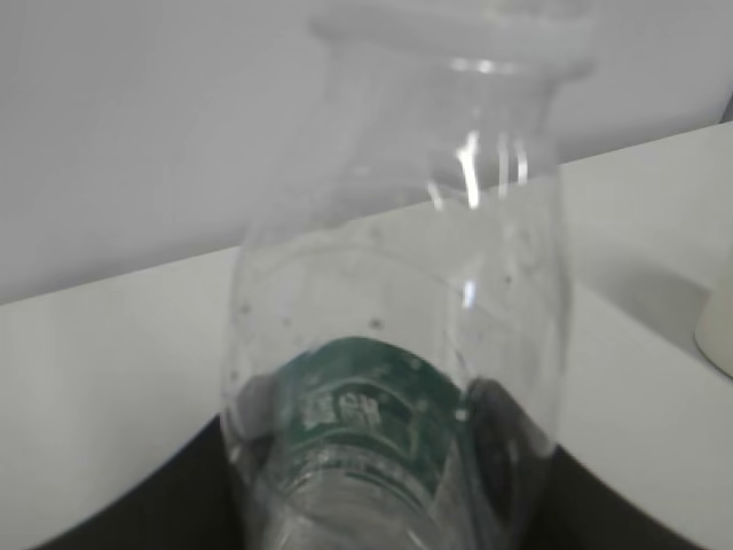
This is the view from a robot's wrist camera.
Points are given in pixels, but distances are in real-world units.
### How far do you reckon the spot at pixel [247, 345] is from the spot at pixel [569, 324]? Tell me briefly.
Best guess: 15.9 cm.

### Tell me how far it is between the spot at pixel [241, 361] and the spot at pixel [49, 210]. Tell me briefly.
Close to 10.9 cm.

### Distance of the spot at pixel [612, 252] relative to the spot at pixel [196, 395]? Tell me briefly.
Looks like 26.8 cm.

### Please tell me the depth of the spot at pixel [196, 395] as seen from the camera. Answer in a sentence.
Its depth is about 21.1 cm.

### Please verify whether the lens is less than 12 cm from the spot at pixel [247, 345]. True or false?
false

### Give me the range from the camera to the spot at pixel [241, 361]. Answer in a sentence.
The depth is 22.9 cm.

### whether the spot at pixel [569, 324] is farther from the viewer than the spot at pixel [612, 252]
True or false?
false

